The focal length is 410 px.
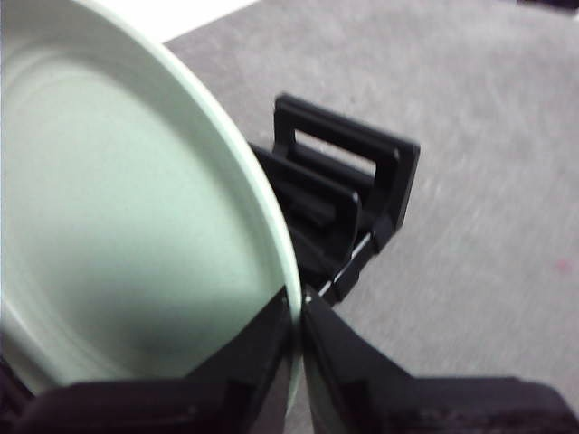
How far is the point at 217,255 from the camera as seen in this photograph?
0.138 meters

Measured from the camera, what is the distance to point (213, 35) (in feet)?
1.908

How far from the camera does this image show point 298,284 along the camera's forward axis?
0.117 meters

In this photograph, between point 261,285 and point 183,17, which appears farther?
point 183,17

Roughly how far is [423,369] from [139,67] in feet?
0.727

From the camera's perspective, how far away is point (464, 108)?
1.421 feet

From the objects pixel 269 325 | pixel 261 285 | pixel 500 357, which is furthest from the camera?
pixel 500 357

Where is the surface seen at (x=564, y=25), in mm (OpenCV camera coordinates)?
(365, -263, 560)

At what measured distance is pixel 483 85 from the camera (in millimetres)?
463

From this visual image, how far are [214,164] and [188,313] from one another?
5.7 cm

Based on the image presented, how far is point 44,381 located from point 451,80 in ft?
1.545

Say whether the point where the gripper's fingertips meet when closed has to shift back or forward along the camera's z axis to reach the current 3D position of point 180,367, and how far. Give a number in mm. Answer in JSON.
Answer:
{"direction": "forward", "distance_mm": 25}

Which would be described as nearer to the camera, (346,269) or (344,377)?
(344,377)

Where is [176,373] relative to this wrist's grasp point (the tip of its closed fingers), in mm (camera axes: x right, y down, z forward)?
(-46, 33, 26)

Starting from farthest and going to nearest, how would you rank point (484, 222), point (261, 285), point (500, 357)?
1. point (484, 222)
2. point (500, 357)
3. point (261, 285)

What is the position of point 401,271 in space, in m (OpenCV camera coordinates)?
(0.076, 0.039, 0.297)

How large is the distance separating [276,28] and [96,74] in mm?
512

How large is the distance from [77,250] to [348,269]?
16.9 cm

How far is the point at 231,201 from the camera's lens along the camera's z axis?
0.131m

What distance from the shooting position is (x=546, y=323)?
0.263 metres

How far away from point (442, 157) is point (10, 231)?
336 millimetres

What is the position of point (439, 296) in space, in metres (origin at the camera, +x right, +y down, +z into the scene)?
(0.097, 0.054, 0.281)

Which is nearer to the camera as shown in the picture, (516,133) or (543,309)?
(543,309)

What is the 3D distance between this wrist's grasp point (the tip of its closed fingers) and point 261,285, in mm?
13

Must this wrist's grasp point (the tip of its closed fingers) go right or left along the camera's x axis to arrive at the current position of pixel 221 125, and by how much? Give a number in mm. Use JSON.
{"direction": "left", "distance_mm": 20}

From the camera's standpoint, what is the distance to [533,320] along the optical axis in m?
0.264

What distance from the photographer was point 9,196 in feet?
0.520
